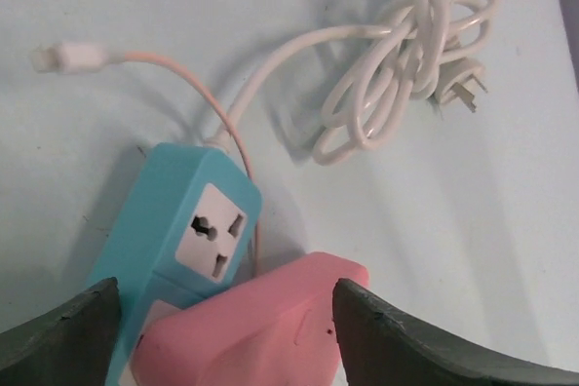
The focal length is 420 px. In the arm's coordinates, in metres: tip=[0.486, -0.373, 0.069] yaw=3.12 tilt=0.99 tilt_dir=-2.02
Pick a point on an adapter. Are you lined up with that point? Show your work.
Adapter: pixel (236, 361)
Where the gripper would land, going straight down: (193, 281)
Offset right in the image ≈ 0.005 m
Offset up in the image ≈ -0.027 m
Image right, in the arm's axes = (cos(yaw), sin(yaw)) = (cos(3.12), sin(3.12)) = (-1.000, 0.022)
Image up, in the arm's axes = (-sin(yaw), cos(yaw)) = (-0.022, -1.000)
Move = offset right * image right + offset up * image up = 0.005 * (-1.000, 0.022) + (-0.027) * (-0.022, -1.000) = (-0.004, 0.027) m
Target = tip + move = (0.486, -0.373) + (-0.004, 0.027) = (0.482, -0.346) m
Distance to move = sqrt((-0.004)^2 + 0.027^2) = 0.027 m
Lined up (within 0.02 m)? 0.027 >= 0.02, so no
